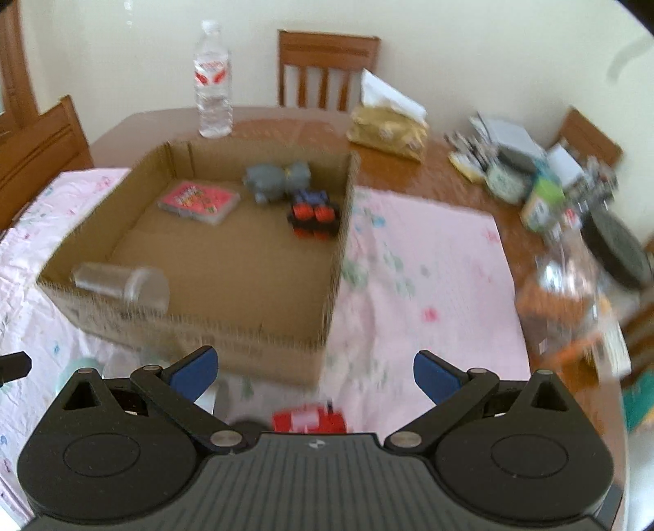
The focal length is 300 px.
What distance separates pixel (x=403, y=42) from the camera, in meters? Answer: I'd say 0.872 m.
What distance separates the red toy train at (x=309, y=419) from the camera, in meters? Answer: I'd say 0.186 m.
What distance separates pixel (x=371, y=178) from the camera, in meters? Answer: I'd say 0.415 m.
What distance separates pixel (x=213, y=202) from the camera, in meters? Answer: I'd say 0.321 m.
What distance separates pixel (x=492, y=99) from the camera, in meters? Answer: I'd say 0.966 m.
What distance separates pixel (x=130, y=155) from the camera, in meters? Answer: I'd say 0.449 m.
